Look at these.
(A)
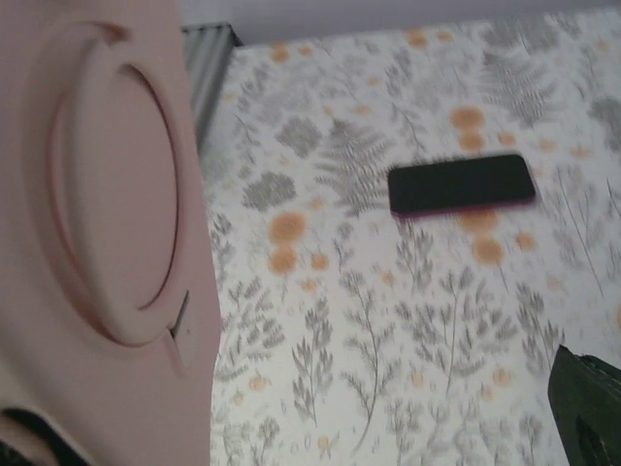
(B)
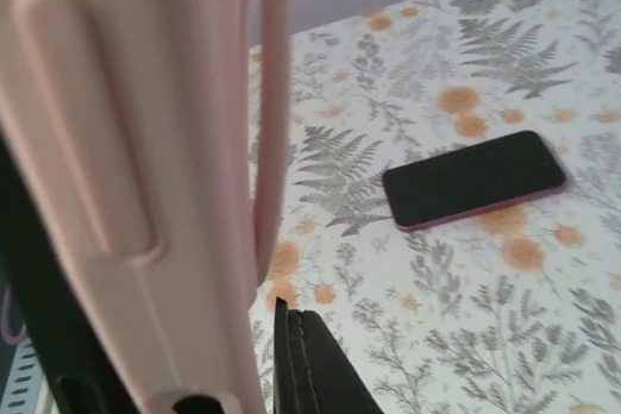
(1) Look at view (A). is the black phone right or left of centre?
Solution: Right.
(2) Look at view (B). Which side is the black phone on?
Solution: Right.
